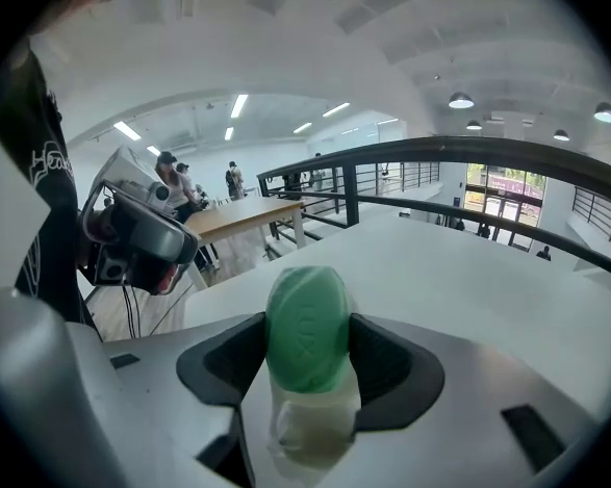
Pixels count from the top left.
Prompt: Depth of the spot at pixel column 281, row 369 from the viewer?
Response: around 8.0 centimeters

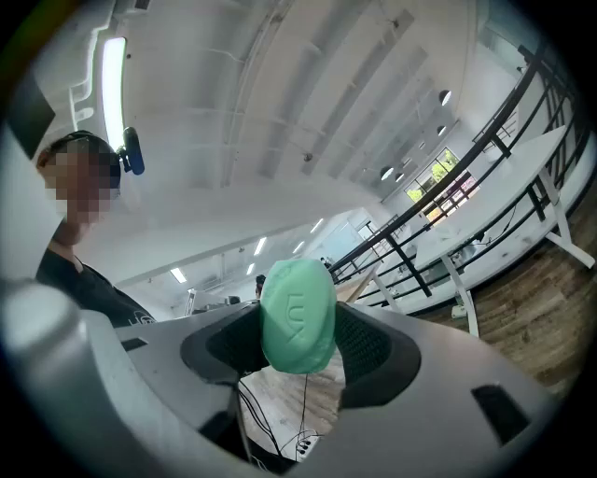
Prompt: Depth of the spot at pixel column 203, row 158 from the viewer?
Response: around 195.6 centimeters

